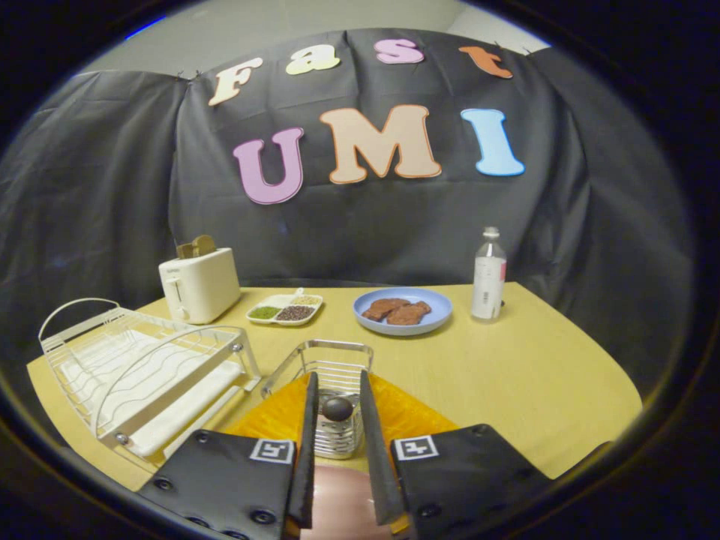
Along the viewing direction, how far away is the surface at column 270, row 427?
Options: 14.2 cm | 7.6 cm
7.6 cm
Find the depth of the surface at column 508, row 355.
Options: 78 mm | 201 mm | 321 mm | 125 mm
321 mm
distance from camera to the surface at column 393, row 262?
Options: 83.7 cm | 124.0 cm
83.7 cm
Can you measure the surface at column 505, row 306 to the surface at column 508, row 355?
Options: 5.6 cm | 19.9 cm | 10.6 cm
19.9 cm
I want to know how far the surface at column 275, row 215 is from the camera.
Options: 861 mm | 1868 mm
861 mm
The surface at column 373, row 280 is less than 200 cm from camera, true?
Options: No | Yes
Yes
